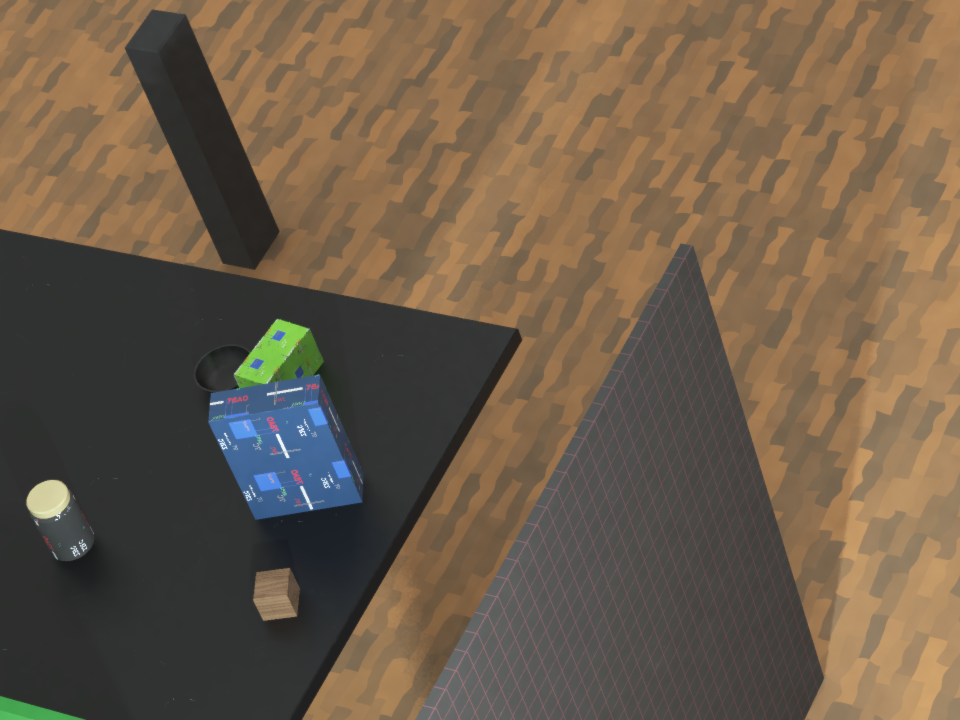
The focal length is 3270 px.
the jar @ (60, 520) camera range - 4.83 metres
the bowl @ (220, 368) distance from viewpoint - 5.08 metres
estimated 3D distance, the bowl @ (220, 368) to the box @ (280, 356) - 0.16 metres
